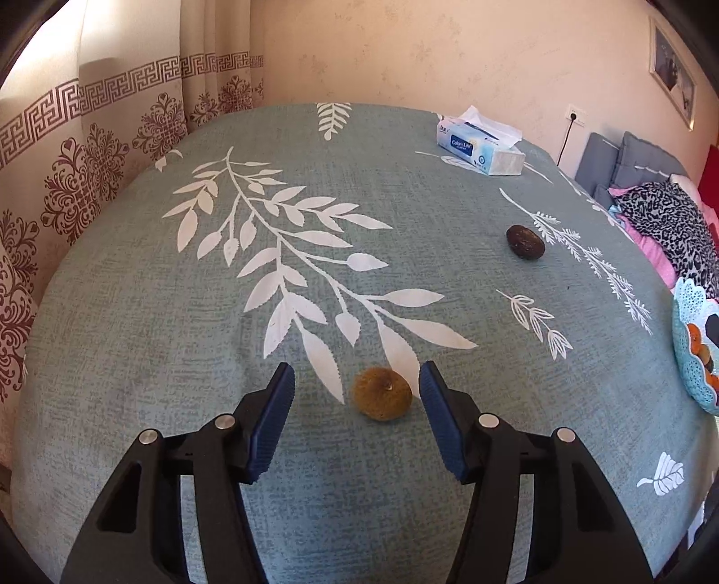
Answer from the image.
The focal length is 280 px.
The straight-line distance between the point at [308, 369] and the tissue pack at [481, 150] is 14.6 inches.
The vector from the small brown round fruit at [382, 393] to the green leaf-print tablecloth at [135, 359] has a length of 5.6 inches.
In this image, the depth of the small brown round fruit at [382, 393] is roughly 4.6 inches.
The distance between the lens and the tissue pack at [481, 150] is 12.9 inches.
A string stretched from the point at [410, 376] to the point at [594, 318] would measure 7.6 inches.
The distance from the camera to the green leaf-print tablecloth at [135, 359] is 4.8 inches.
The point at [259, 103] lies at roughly 32.5 inches from the camera.
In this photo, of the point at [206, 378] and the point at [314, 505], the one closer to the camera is the point at [314, 505].
